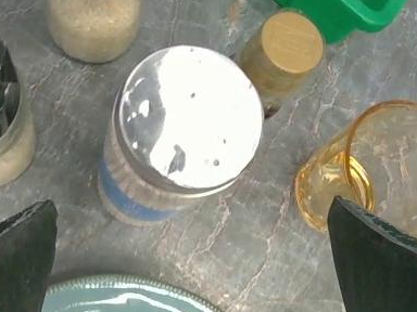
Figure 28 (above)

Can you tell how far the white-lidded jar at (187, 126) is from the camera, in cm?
~17.4 cm.
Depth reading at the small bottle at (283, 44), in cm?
~19.1 cm.
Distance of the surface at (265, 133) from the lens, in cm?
~34.8 cm.
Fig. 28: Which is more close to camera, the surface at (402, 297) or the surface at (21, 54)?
The surface at (402, 297).
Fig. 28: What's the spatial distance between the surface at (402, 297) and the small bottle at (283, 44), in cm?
~12.0 cm.
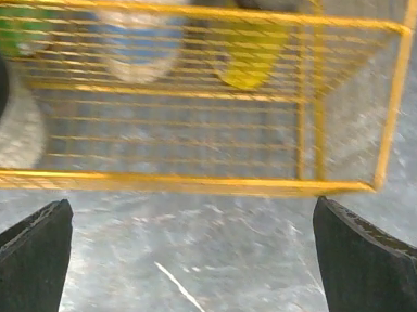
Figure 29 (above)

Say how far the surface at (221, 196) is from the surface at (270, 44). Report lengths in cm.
~13.4 cm.
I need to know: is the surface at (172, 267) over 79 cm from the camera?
No.
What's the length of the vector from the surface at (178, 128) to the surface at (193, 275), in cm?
~10.9 cm.
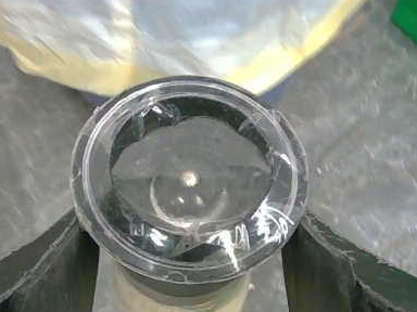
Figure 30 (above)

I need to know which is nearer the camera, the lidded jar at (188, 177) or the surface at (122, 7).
The lidded jar at (188, 177).
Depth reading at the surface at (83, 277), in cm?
~11.4 cm.
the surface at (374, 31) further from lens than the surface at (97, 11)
Yes.
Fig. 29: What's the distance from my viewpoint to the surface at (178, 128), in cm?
~35.2 cm.
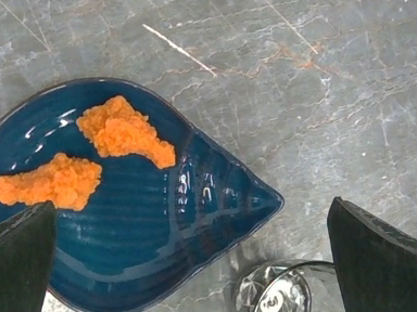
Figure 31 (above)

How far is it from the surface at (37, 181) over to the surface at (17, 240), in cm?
~20.3 cm.
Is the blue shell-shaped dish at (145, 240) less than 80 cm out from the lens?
Yes.
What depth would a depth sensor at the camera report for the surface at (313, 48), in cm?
~39.1 cm.
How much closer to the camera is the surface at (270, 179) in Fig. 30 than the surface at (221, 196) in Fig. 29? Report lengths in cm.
22.9 cm.
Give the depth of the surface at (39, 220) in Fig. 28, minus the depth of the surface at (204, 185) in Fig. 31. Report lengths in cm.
-21.1 cm.
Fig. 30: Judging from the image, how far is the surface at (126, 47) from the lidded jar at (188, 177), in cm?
~15.7 cm.
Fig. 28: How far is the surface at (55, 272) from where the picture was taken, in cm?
~28.8 cm.
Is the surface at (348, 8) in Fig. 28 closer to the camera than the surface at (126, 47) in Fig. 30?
No.
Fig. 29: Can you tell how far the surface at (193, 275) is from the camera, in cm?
~33.7 cm.
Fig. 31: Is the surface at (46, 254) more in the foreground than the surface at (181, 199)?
Yes.
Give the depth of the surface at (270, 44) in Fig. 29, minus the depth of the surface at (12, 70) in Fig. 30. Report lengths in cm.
-17.5 cm.
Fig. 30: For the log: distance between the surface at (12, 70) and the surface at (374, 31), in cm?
~36.4 cm.
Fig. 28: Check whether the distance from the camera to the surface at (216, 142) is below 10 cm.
No.
